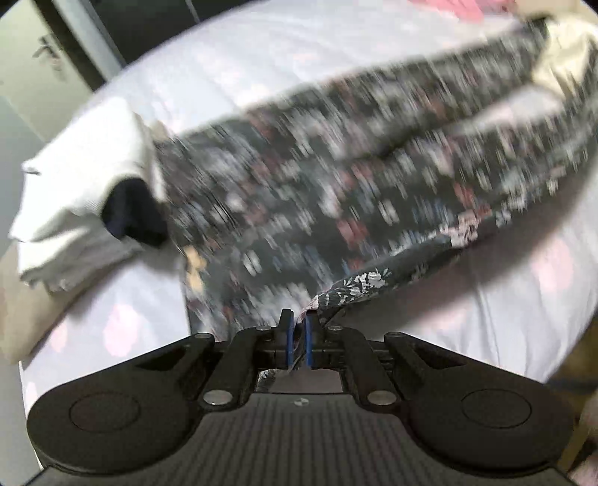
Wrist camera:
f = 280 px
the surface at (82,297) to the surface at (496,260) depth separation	0.109 m
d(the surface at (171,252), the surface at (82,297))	0.195 m
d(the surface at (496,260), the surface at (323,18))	0.872 m
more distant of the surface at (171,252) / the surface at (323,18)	the surface at (323,18)
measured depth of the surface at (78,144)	0.311 m
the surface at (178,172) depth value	0.317 m
